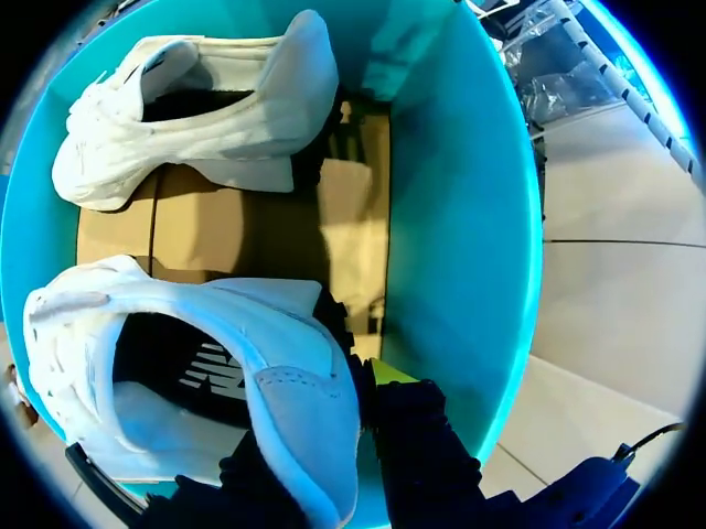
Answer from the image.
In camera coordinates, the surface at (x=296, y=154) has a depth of 5 inches.
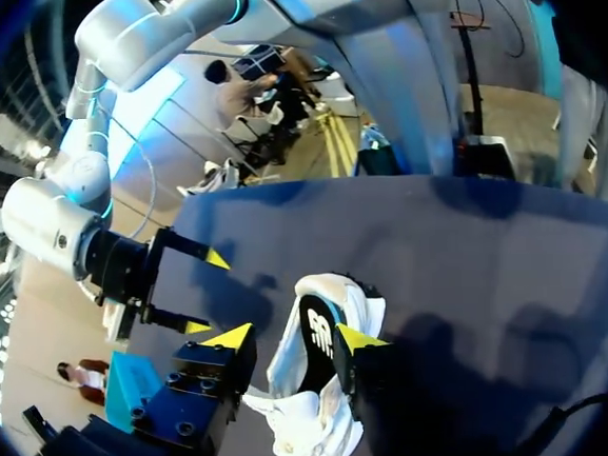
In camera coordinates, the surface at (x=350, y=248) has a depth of 14 inches.
